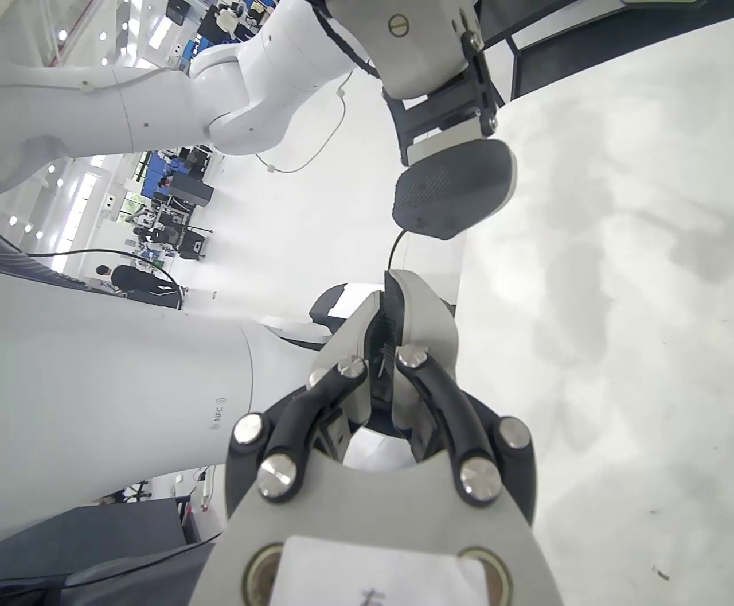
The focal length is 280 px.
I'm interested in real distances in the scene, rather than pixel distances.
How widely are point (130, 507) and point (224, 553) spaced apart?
11.485ft

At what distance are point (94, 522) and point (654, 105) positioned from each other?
3568 millimetres

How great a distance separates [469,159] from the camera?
0.393 feet

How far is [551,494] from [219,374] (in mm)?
372

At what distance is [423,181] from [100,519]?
134.23 inches

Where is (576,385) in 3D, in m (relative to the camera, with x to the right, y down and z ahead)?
(0.182, 0.084, 0.238)

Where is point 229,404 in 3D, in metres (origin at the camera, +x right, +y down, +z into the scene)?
(-0.178, 0.143, 0.339)

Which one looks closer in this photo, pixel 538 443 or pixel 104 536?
pixel 538 443

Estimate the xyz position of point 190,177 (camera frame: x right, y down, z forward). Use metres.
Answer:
(-2.479, -1.559, 3.658)

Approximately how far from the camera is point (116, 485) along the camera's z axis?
0.897 ft

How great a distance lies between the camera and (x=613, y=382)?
8.66 inches

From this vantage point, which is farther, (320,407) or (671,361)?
(671,361)

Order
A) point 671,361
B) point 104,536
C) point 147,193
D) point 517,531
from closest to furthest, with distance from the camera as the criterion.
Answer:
point 517,531 → point 671,361 → point 104,536 → point 147,193

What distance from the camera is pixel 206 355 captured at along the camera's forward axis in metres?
0.339

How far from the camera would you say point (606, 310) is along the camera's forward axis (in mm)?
236

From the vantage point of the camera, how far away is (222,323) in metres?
0.390

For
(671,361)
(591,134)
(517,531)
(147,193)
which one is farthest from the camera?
(147,193)

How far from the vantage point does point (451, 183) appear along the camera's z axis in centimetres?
12.3

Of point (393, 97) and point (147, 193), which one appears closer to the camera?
point (393, 97)

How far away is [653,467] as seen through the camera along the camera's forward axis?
18.8cm

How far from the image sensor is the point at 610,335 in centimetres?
22.9

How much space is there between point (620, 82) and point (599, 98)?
2.4 centimetres

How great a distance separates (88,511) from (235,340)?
314.4 centimetres
